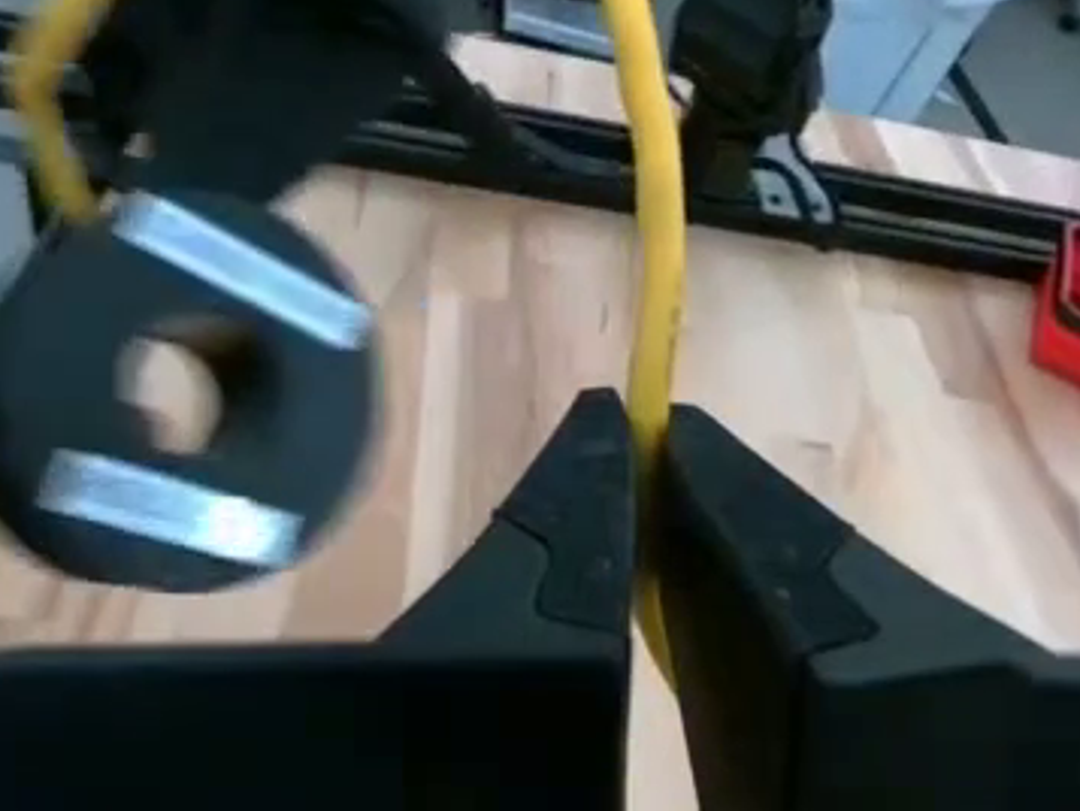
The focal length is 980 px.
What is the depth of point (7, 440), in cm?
14.5
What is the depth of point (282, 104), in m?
0.20
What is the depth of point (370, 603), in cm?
40.2
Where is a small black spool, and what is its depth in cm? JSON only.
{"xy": [146, 518], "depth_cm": 15.8}
